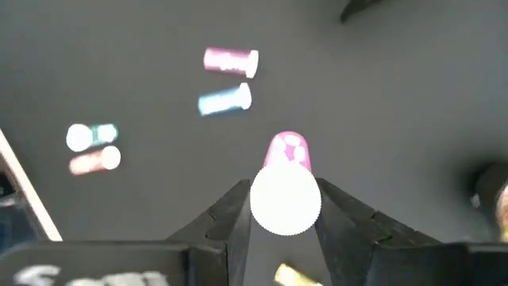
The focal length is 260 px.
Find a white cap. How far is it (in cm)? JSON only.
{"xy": [284, 187], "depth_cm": 9.6}
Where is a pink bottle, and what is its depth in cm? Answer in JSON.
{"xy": [226, 60], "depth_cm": 32.0}
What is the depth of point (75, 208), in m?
0.390
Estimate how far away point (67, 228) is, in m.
0.396
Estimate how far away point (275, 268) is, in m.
0.369
